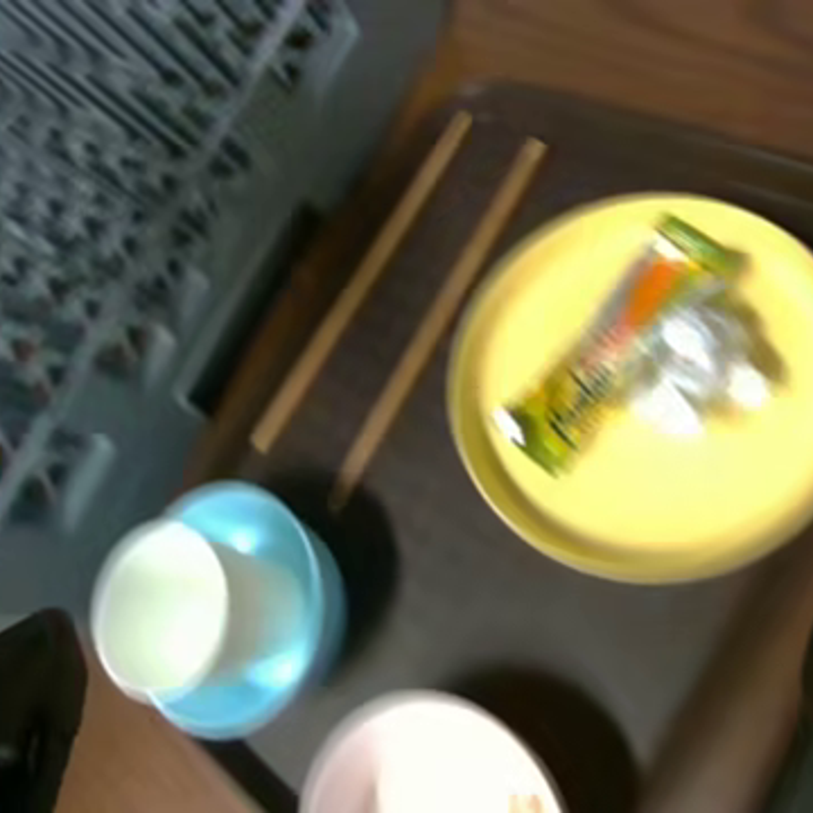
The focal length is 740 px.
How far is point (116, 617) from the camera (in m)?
0.342
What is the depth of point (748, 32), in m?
0.395
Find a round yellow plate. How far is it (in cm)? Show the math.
Location: (669, 509)
Edge pixels: (658, 195), (658, 581)
Apparent size = 581 - 195 = 386 px
Physical size ~ 18.8 cm
Depth = focal length * physical size / apparent size = 740 * 18.8 / 386 = 36.0 cm
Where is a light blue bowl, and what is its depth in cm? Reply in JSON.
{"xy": [238, 516], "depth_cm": 39.4}
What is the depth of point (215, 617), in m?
0.319
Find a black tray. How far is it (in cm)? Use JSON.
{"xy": [574, 651], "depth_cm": 33.8}
